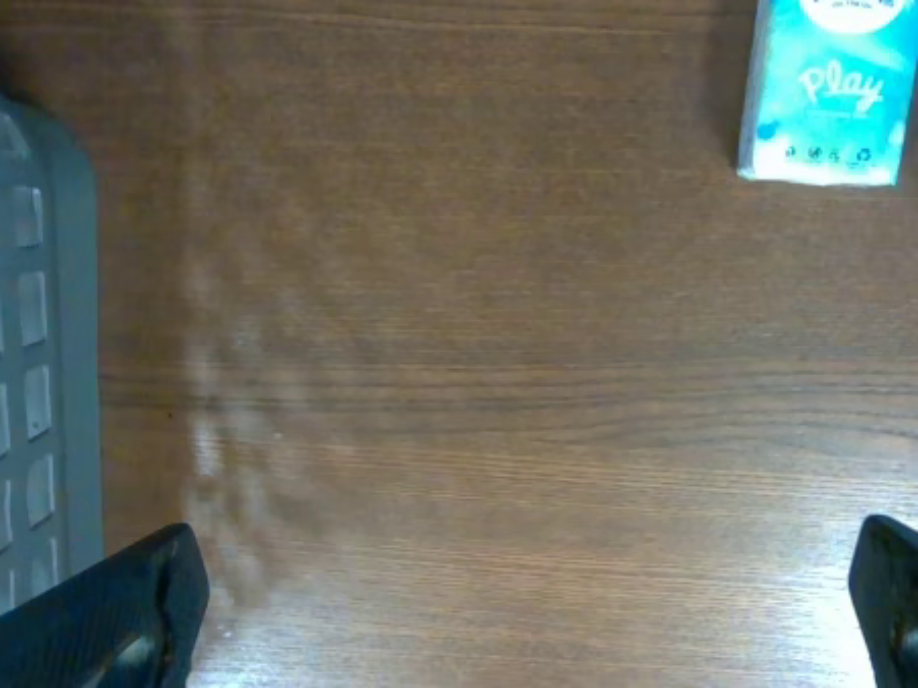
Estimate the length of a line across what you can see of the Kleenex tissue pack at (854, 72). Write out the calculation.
Physical size ≈ 5.6 cm
Opposite edges: (751, 58), (912, 81)
Size in pixels = √((912 − 751)² + (81 − 58)²) = 163 px
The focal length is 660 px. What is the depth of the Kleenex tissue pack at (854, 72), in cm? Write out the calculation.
Distance = focal length × physical size ÷ size in pixels = 660 × 5.6 ÷ 163 = 22.7 cm
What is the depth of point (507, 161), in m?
0.272
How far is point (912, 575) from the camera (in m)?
0.081
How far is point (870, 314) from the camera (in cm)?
27.1
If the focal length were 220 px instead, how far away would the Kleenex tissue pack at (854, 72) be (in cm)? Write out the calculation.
Distance = focal length × physical size ÷ size in pixels = 220 × 5.6 ÷ 163 = 7.6 cm
